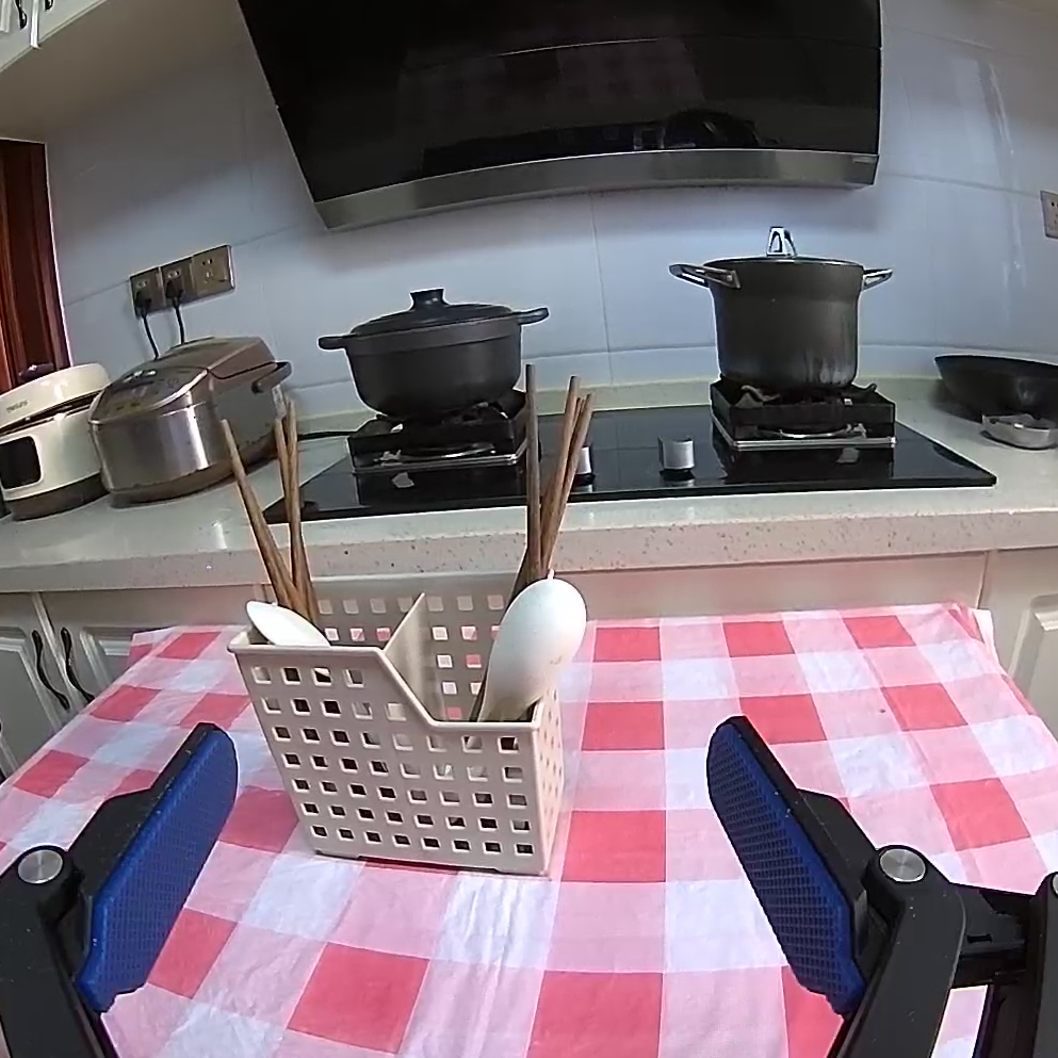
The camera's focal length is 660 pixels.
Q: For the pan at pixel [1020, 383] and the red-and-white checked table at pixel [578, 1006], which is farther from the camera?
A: pan
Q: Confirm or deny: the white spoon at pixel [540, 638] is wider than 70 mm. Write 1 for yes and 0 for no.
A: 0
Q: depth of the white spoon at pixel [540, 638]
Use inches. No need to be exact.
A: 11
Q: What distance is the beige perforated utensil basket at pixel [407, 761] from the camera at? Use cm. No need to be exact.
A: 31
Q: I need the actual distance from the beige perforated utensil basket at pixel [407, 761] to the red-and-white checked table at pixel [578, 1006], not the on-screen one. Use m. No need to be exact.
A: 0.14
